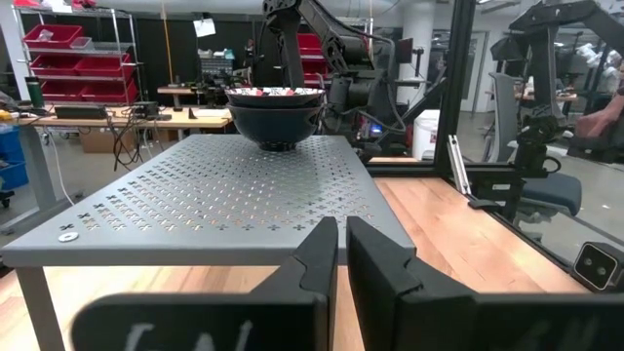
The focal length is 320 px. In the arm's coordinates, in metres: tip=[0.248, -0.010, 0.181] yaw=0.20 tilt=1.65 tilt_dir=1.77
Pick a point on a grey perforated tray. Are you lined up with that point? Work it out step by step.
Grey perforated tray: pixel (221, 204)
Going straight down, the gripper lands at: (336, 338)
Offset right in the picture ≈ -0.077 m
Offset up in the picture ≈ 0.122 m
Picture right, in the arm's axes = (cos(yaw), sin(yaw)) = (cos(0.20), sin(0.20)) = (0.980, 0.199)
Picture up, in the arm's axes = (-sin(yaw), cos(yaw)) = (-0.199, 0.980)
Move = offset right · picture right + offset up · picture up = -0.077 · (0.980, 0.199) + 0.122 · (-0.199, 0.980) = (-0.100, 0.104) m
New position = tip + move = (0.248, -0.010) + (-0.100, 0.104) = (0.148, 0.094) m
Distance to move = √((-0.100)² + 0.104²) = 0.144 m
Lined up (within 0.02 m)? 0.144 ≥ 0.02, so no
